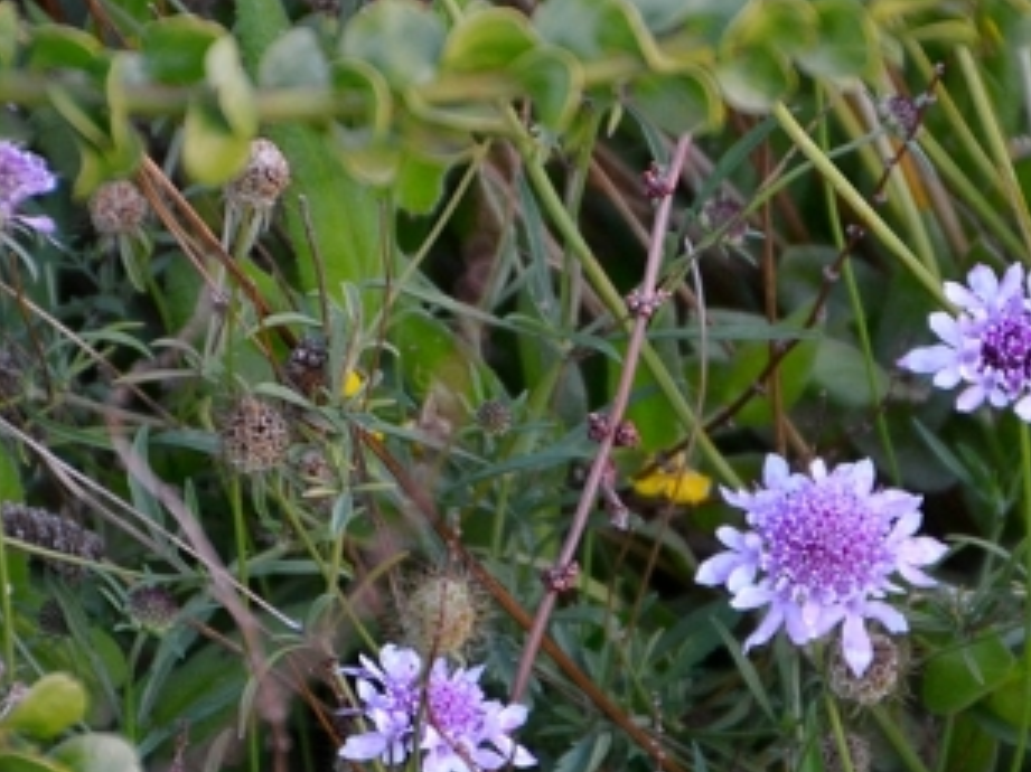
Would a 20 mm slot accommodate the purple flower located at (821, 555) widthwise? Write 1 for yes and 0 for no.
0
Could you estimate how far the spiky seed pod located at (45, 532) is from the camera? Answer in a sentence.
That's 576 mm.
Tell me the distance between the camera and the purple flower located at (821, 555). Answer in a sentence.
It's 546 mm away.
